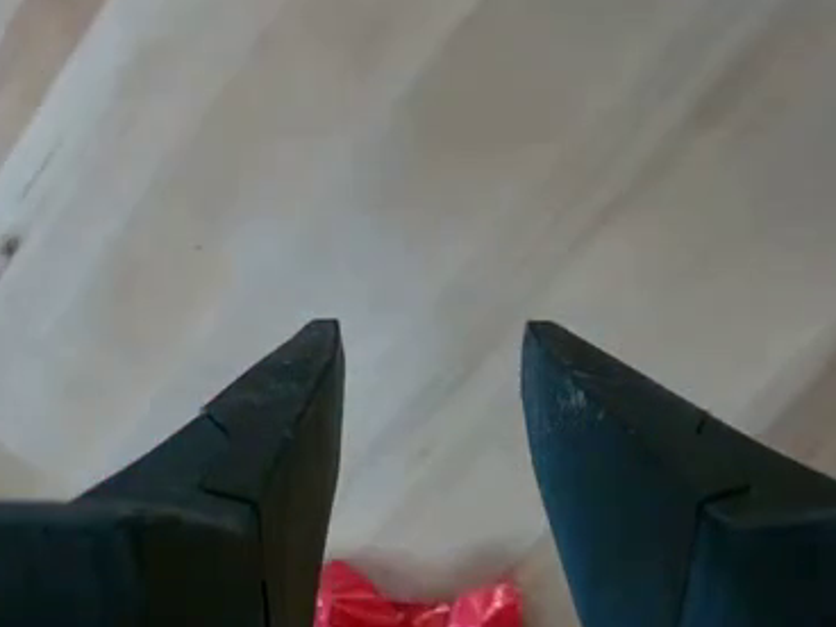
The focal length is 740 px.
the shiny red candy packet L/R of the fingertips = Left
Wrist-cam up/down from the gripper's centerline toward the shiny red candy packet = Down
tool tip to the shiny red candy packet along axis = 0.089m
